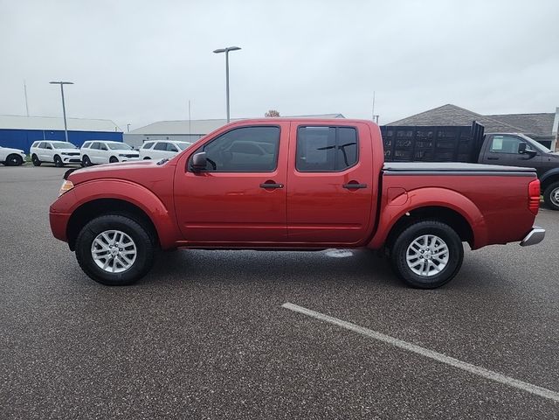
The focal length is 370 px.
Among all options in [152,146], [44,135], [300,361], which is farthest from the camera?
[44,135]

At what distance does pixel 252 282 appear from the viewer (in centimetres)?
434

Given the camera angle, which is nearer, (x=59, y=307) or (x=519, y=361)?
(x=519, y=361)

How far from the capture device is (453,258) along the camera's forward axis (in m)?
4.07

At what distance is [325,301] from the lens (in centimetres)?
382

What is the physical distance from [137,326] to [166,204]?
4.40ft

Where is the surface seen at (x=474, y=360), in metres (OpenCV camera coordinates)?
(1.48, 1.14, 2.81)

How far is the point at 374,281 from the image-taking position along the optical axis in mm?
4414

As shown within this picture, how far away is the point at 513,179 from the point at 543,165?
22.1 feet

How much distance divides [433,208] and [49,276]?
4554 millimetres

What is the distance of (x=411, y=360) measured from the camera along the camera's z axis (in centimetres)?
279

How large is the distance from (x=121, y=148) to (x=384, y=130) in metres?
16.9

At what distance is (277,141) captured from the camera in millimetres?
4090

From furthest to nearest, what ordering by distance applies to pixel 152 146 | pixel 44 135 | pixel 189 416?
pixel 44 135 > pixel 152 146 > pixel 189 416

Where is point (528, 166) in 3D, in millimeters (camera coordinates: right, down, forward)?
(6246, -1083, 9289)

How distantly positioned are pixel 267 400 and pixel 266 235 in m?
2.02

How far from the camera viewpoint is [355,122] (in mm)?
4156

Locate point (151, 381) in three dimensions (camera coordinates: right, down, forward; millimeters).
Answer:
(-874, 1166, 2533)

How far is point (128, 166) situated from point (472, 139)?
10.6m

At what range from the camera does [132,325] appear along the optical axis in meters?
3.30

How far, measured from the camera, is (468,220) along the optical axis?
396cm

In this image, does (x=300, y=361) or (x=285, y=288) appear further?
(x=285, y=288)

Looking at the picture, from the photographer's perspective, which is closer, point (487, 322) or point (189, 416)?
point (189, 416)
